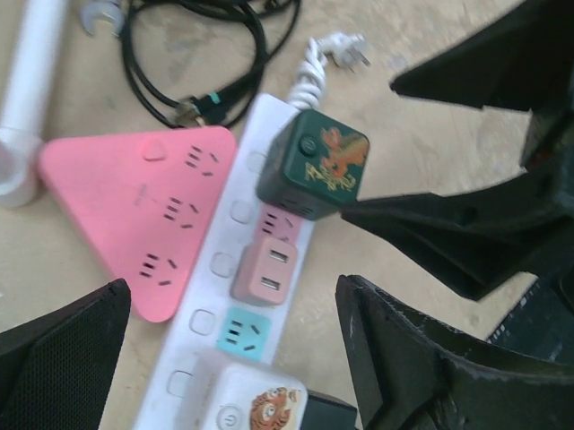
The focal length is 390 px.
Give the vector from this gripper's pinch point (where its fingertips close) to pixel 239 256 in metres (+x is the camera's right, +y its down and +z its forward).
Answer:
(-0.017, 0.005, 0.131)

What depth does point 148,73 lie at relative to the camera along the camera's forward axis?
0.308 meters

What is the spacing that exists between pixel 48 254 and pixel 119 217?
0.211ft

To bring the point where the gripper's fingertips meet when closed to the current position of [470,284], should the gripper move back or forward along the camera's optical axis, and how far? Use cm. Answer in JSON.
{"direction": "forward", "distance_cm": 3.9}

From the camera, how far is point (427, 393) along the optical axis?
0.084 m

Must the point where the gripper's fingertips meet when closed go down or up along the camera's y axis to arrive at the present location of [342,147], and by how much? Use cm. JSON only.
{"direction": "up", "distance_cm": 7.0}

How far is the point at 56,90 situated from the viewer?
0.907 feet

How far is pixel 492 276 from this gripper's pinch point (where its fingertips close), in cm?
10.8

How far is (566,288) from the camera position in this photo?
447 mm

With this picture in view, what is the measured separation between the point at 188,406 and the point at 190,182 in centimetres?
14.6

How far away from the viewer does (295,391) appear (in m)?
0.216

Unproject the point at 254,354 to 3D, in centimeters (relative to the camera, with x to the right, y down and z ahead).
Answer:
(-2.4, 9.8, 26.9)

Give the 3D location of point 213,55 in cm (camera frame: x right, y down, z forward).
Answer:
(-6.5, -14.0, 33.4)

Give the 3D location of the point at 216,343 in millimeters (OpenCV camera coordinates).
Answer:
(-49, 88, 260)

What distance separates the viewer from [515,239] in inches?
5.93

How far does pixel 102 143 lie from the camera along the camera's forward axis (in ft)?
0.784

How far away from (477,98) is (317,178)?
0.102m

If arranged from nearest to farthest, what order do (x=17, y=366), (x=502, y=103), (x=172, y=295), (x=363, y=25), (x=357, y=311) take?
(x=17, y=366) < (x=357, y=311) < (x=502, y=103) < (x=172, y=295) < (x=363, y=25)

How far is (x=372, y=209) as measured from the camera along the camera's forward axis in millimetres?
192

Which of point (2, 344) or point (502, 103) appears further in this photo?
point (502, 103)

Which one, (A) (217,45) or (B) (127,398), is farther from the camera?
(A) (217,45)

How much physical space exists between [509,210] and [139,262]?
0.207 metres

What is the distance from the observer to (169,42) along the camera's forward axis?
32.0 centimetres

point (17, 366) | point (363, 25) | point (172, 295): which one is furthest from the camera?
point (363, 25)

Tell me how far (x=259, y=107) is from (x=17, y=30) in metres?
0.190

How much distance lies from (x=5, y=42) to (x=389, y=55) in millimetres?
351

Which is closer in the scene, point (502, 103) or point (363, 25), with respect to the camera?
point (502, 103)
